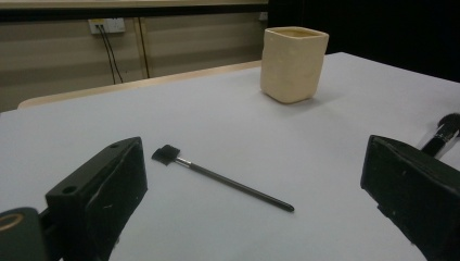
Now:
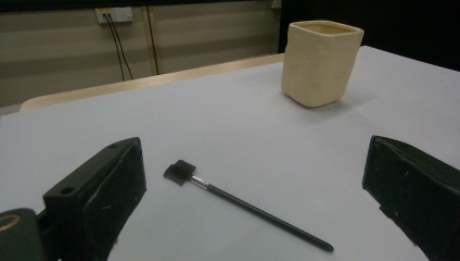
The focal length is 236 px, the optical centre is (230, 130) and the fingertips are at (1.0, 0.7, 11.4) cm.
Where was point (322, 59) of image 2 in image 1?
[293, 59]
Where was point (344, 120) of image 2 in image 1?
[316, 113]
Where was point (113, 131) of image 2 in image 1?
[106, 124]
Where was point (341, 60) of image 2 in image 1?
[309, 60]
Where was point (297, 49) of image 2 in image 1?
[272, 51]
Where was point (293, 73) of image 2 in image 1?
[269, 72]
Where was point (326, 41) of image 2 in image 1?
[294, 43]
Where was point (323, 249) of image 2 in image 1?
[286, 210]
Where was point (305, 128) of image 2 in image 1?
[281, 121]
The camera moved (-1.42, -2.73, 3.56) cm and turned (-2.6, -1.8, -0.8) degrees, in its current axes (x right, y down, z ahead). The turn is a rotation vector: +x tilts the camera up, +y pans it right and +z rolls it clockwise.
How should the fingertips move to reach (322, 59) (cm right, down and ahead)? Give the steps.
In image 1: (293, 59)
Lens distortion: small
Without the rotation = (293, 59) rotated by (2.6, 1.8, 0.8) degrees = (303, 47)
Shift in x = 303 - 322 = -19 px
Pixels from centre = 303 - 230 = 73 px
Depth = (focal length × move right - pixels from centre × move ahead) / shift = (236 × (-1.42) - 73 × 3.56) / (-19) = (-335.12 - 259.88) / (-19) = -595 / (-19) = 31.3 cm
Right of the camera = (x - centre x) × depth / focal length = (322 - 230) × 31.3 / 236 = 12.2 cm
Down from the camera = (y - centre y) × depth / focal length = (59 - 130) × 31.3 / 236 = -9.4 cm
From the fingertips = (right, down, depth) - fingertips = (12.2, -9.4, 31.3) - (1.0, 0.7, 11.4) = (11.2, -10.1, 19.9) cm
Between the fingers? no
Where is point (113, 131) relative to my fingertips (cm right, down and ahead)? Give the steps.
In image 1: (106, 124)
Lens distortion: small
Without the rotation = (106, 124) rotated by (2.6, 1.8, 0.8) degrees = (115, 112)
Shift in y = 112 - 131 = -19 px
Pixels from centre = 112 - 130 = -18 px
Depth = (focal length × move down - pixels from centre × move ahead) / shift = (236 × (-2.73) - (-18) × 3.56) / (-19) = (-644.28 - (-64.08)) / (-19) = -580.2 / (-19) = 30.5 cm
Right of the camera ≈ -15.2 cm
Down from the camera ≈ 0.0 cm
From the fingertips = (right, down, depth) - fingertips = (-15.2, 0.0, 30.5) - (1.0, 0.7, 11.4) = (-16.2, -0.7, 19.1) cm
Between the fingers? no
